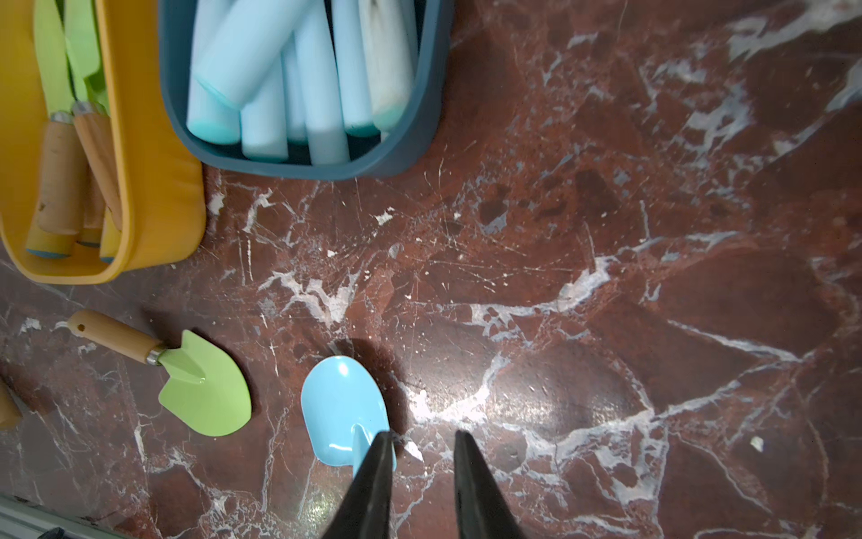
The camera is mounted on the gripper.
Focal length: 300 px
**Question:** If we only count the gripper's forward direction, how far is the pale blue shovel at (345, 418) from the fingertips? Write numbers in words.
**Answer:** ten centimetres

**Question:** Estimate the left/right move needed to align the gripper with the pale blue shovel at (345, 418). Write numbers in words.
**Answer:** six centimetres left

